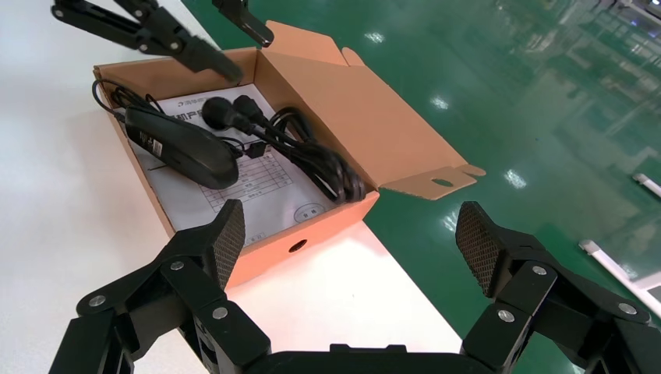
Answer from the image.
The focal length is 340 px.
<question>How much distance separates the camera from the box at (327, 227)? No need to be exact.</question>
<answer>Approx. 12 inches.</answer>
<question>distance from the mouse at (183, 146) to the box at (327, 227)? No need to be exact.</question>
<answer>Approx. 5 inches.</answer>
<question>Would you say pixel (223, 176) sits under 20 inches away from the camera? Yes or no?</question>
<answer>Yes.</answer>
